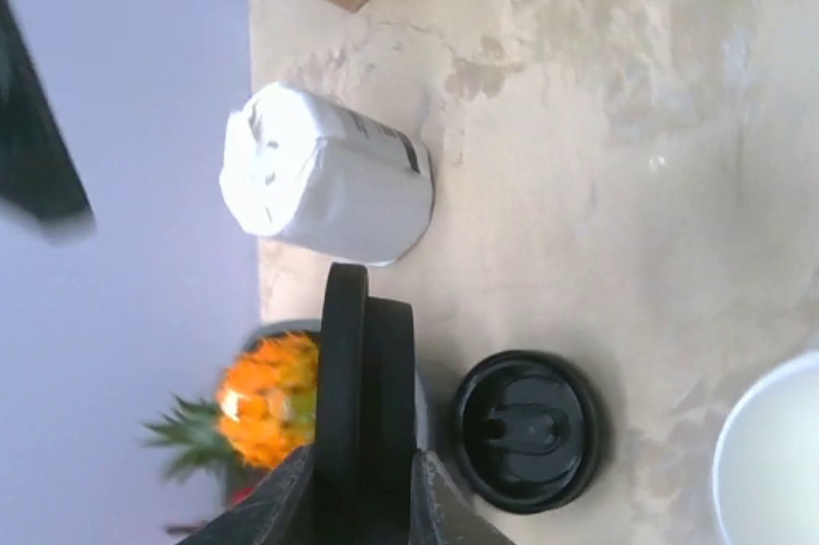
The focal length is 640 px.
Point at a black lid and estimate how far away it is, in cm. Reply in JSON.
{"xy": [528, 425], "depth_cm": 35.8}
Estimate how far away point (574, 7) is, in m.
0.383
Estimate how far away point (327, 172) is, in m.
0.399
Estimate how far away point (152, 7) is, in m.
0.658
